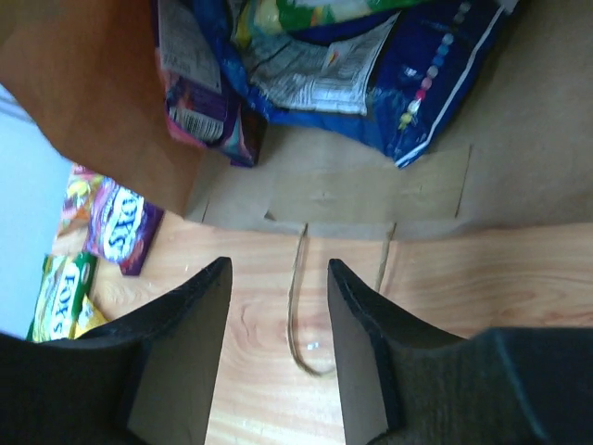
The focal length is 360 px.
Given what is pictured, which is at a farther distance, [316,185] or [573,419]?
[316,185]

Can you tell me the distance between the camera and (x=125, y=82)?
250mm

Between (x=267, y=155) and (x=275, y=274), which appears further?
(x=267, y=155)

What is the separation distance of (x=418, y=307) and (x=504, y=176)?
81 millimetres

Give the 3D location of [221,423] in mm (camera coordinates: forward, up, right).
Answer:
(265, -151, -53)

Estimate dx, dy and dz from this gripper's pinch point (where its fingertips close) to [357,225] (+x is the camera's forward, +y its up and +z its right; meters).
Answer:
(0.083, 0.016, 0.047)

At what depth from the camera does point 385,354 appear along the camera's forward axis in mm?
61

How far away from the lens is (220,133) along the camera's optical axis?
10.55 inches

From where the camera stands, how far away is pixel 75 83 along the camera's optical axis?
8.81 inches

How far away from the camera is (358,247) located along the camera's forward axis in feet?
0.747

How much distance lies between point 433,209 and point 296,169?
11.7cm

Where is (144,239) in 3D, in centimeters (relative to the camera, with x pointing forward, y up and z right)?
(38.8, -2.1, -16.2)

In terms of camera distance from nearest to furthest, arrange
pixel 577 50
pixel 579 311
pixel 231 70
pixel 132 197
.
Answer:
pixel 579 311 → pixel 577 50 → pixel 231 70 → pixel 132 197

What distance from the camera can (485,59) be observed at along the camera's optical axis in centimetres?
20.3

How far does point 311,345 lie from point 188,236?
0.181 meters

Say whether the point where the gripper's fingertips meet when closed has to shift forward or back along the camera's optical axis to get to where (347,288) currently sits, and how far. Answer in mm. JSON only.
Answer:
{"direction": "back", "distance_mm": 41}

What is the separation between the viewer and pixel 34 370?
0.042 m

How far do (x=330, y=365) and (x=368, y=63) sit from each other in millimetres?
175

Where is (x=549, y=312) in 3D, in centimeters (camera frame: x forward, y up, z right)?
(15.7, -4.1, 11.3)

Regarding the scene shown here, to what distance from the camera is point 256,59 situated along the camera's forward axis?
0.276 meters

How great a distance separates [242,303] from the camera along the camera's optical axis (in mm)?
283

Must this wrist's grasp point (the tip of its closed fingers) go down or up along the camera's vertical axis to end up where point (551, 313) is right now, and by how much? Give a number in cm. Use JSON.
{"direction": "down", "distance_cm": 2.1}

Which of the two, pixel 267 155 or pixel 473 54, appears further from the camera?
pixel 267 155

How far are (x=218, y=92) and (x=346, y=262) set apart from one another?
0.153 m

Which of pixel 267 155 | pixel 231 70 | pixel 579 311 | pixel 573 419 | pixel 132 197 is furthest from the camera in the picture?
pixel 132 197

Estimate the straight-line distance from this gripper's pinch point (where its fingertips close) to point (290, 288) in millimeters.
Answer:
109

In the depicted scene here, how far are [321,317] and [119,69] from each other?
215 millimetres
